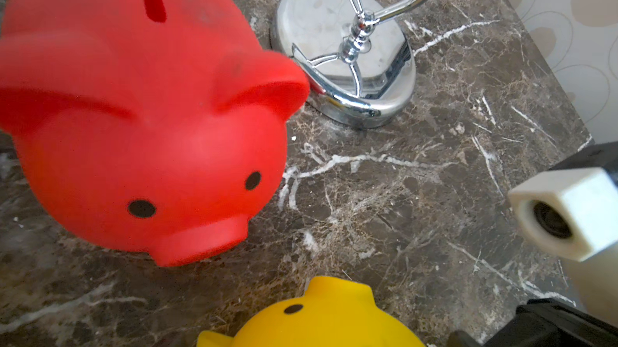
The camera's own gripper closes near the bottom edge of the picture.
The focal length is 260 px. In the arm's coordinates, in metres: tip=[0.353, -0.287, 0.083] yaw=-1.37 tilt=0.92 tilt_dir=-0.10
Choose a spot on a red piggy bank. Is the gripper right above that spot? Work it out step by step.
Red piggy bank: pixel (137, 92)
Spot straight below the gripper: (314, 346)
Error right in the picture ≈ -0.064 m
Error up in the picture ≈ 0.062 m
Picture right, in the arm's axes = (cos(yaw), sin(yaw)) = (cos(-1.37), sin(-1.37)) = (0.199, -0.980)
Picture up, in the arm's axes = (-sin(yaw), cos(yaw)) = (0.980, 0.199)
Move = error right × picture right + error up × picture up = -0.064 × (0.199, -0.980) + 0.062 × (0.980, 0.199) = (0.048, 0.075) m
New position = tip + move = (0.353, -0.287) + (0.048, 0.075) = (0.401, -0.212) m
Length of the move = √(0.048² + 0.075²) = 0.089 m
Lined up (within 0.02 m)? 0.089 ≥ 0.02, so no
